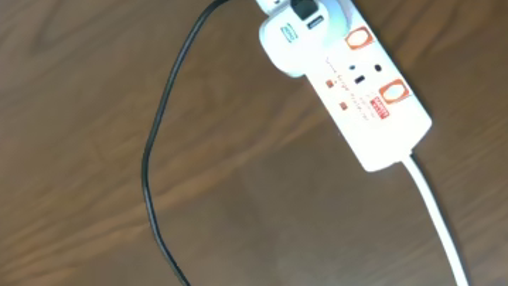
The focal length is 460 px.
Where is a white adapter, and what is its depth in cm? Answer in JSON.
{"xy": [321, 46], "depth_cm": 36.0}
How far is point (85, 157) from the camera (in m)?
0.486
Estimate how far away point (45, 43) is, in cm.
51.2
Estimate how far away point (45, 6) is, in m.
0.516
